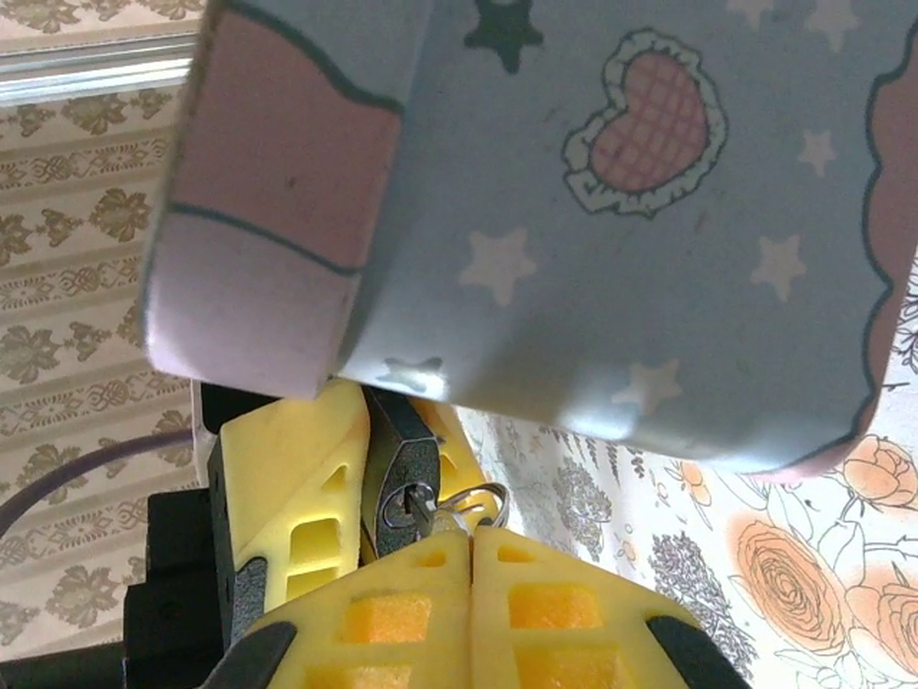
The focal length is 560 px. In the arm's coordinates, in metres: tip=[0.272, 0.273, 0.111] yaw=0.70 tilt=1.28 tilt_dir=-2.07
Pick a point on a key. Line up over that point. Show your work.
Key: at (431, 505)
Where the gripper would land: (914, 405)
Error right in the picture ≈ -0.018 m
Error up in the picture ≈ -0.014 m
Picture right, in the arm's axes = (cos(yaw), sin(yaw)) = (cos(0.70), sin(0.70)) = (0.765, 0.644)
Picture up, in the arm's axes = (-sin(yaw), cos(yaw)) = (-0.644, 0.765)
Move = error right × picture right + error up × picture up = -0.018 × (0.765, 0.644) + (-0.014) × (-0.644, 0.765) = (-0.005, -0.022) m
New position = tip + move = (0.272, 0.273) + (-0.005, -0.022) = (0.267, 0.251) m
Length of the move = √((-0.005)² + (-0.022)²) = 0.023 m
Lined up already (within 0.02 m)? 0.023 ≥ 0.02, so no
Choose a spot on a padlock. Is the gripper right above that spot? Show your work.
Padlock: at (395, 467)
Where the gripper would land: (914, 405)
Error right in the picture ≈ -0.021 m
Error up in the picture ≈ 0.000 m
Picture right, in the arm's axes = (cos(yaw), sin(yaw)) = (cos(0.70), sin(0.70)) = (0.765, 0.644)
Picture up, in the arm's axes = (-sin(yaw), cos(yaw)) = (-0.644, 0.765)
Move = error right × picture right + error up × picture up = -0.021 × (0.765, 0.644) + 0.000 × (-0.644, 0.765) = (-0.016, -0.014) m
New position = tip + move = (0.272, 0.273) + (-0.016, -0.014) = (0.256, 0.259) m
Length of the move = √((-0.016)² + (-0.014)²) = 0.021 m
Lined up (within 0.02 m)? 0.021 ≥ 0.02, so no
